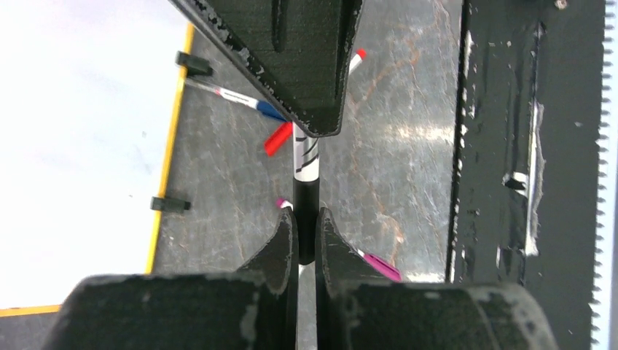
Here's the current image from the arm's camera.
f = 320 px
[INFO] farther of point (266, 206) and point (248, 45): point (266, 206)
[INFO] less depth (point (557, 82) vs point (200, 205)): point (557, 82)
[INFO] depth reading for point (487, 263): 28.6 cm
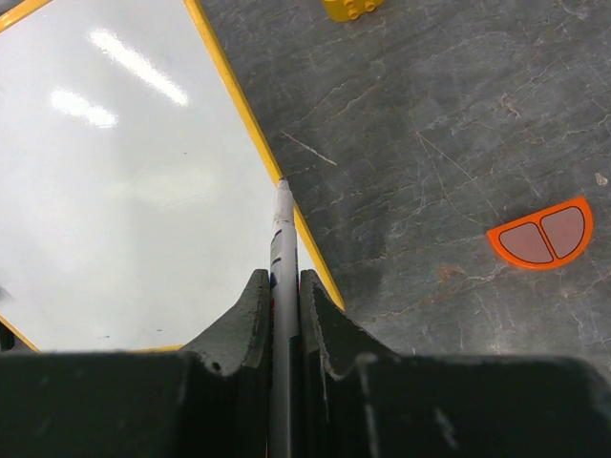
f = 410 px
[INFO] farther of point (371, 348) and point (464, 99): point (464, 99)
[INFO] less depth (point (453, 28) vs point (282, 286)): point (282, 286)
[INFO] depth reading for point (373, 104): 37.2 cm
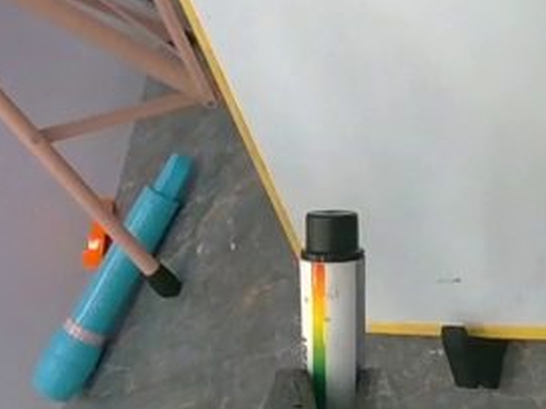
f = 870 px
[INFO] farther of point (472, 293) and point (456, 27): point (472, 293)
[INFO] less depth (point (332, 407) vs point (3, 349)): point (332, 407)
[INFO] depth reading for point (215, 301): 64.0 cm
